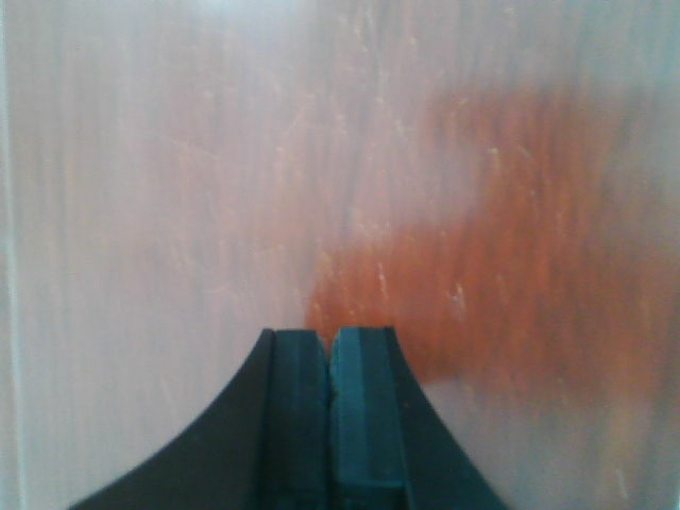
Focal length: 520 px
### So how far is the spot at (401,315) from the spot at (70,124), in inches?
Going straight from the spot at (401,315) to the spot at (70,124) covers 3.8in.

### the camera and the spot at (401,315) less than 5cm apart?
No.

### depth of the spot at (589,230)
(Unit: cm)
Looking through the camera, the spot at (589,230) is about 10.7cm away.

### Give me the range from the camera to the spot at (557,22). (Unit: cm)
The spot at (557,22) has a depth from the camera of 10.1cm.

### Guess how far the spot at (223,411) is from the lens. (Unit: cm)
Looking through the camera, the spot at (223,411) is about 7.8cm away.

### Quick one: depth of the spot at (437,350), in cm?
The spot at (437,350) sits 12.1cm from the camera.

